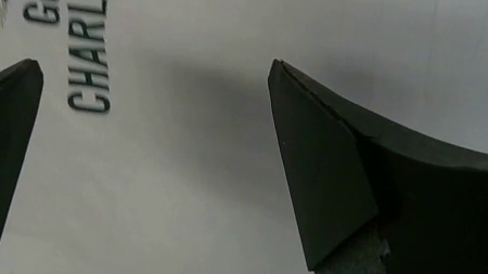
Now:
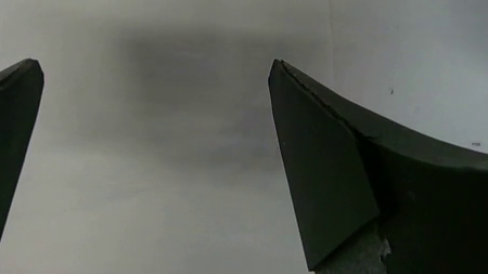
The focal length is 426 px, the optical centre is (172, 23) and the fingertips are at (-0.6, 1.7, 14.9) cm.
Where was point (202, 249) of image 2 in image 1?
out of view
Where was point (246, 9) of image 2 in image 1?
[347, 66]
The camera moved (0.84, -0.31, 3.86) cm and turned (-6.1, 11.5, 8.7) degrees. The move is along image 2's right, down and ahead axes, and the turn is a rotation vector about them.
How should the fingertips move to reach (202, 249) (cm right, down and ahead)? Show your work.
In image 1: out of view, so can't triangulate
Estimated depth ≈ 24.8 cm
Right of the camera ≈ 1.7 cm
Down from the camera ≈ 13.3 cm
Offset = (right, down, depth) − fingertips = (1.7, 13.3, 24.8) − (-0.6, 1.7, 14.9) = (2.3, 11.6, 9.9) cm
Between the fingers? no
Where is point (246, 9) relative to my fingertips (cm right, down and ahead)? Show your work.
In image 1: (347, 66)
Lens distortion: small
With the camera's turn undone = (347, 66) rotated by (6.1, -11.5, -8.7) degrees = (254, 0)
Disparity in y = 0 − 9 = -9 px, too small to triangulate
Estimated depth ≈ 21.0 cm
Right of the camera = (x − centre x) × depth / focal length = (246 − 172) × 21.0 / 426 = 3.6 cm
Down from the camera = (y − centre y) × depth / focal length = (9 − 23) × 21.0 / 426 = -0.7 cm
Offset = (right, down, depth) − fingertips = (3.6, -0.7, 21.0) − (-0.6, 1.7, 14.9) = (4.2, -2.4, 6.1) cm
Between the fingers? no
